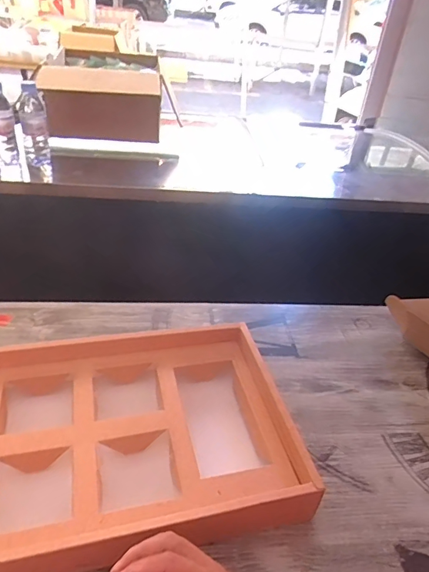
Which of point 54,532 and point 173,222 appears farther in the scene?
point 173,222

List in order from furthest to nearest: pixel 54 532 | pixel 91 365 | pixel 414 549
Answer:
pixel 91 365 → pixel 414 549 → pixel 54 532

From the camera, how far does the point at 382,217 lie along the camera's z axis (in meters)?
1.155

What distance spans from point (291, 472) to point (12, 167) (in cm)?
95.6

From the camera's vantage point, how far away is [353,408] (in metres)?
0.631

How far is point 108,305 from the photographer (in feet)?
2.542

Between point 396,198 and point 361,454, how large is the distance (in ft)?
2.473

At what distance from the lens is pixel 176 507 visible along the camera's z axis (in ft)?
1.495

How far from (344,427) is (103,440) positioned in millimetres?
321

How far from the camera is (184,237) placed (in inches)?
63.97

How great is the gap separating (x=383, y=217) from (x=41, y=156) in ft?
2.902

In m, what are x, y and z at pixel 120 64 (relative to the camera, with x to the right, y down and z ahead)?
(-0.313, -0.740, 1.464)

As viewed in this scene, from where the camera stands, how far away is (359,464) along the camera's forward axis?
556mm

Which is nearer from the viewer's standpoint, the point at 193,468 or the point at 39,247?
the point at 193,468

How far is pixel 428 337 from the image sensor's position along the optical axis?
0.650 metres

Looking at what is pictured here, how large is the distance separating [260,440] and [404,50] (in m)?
2.160

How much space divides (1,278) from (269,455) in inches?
72.48

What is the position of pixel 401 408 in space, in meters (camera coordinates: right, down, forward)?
(0.274, 0.180, 0.642)

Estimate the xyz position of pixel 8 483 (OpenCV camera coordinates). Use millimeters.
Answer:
(-229, 220, 492)

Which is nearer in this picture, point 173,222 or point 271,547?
point 271,547

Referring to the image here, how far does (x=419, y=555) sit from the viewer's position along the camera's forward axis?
0.472 m

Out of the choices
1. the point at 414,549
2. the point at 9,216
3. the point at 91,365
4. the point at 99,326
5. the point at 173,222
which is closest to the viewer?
the point at 414,549

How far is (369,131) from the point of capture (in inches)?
78.51
